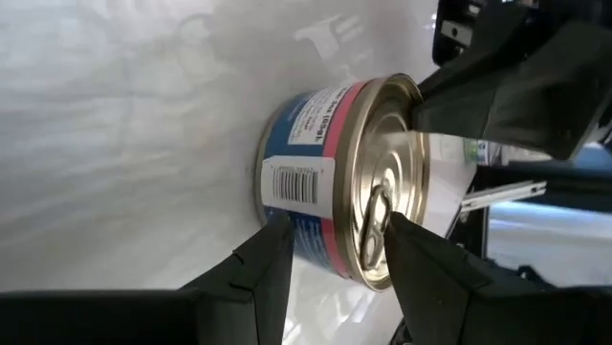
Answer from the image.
In the wrist camera view, aligning the jaws with the can near (342, 162) takes a move of one millimetre to the right and twenty-six millimetres up.
Measured from the camera, the can near (342, 162) is ninety-eight millimetres away.
